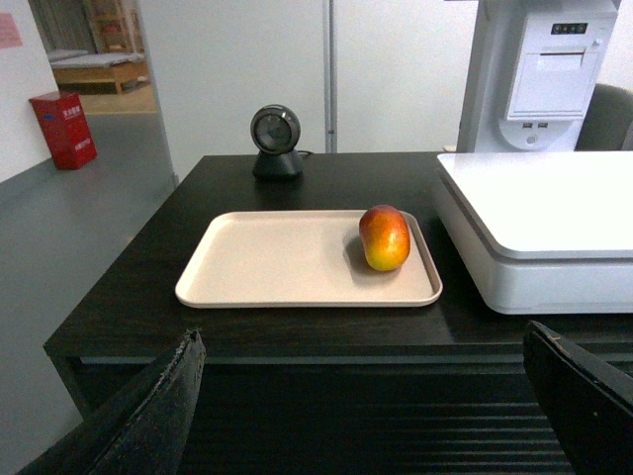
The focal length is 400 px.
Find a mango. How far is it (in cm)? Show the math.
Location: (386, 238)
Edge pixels: (362, 244), (409, 232)
Apparent span = √((409 - 362)² + (244 - 232)²) = 49 px
Physical span ≈ 5.8 cm
Distance = focal length · physical span / apparent span = 400 · 5.8 / 49 = 47.3 cm
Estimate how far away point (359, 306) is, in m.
0.42
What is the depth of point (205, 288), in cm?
46.6
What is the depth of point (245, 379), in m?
0.40
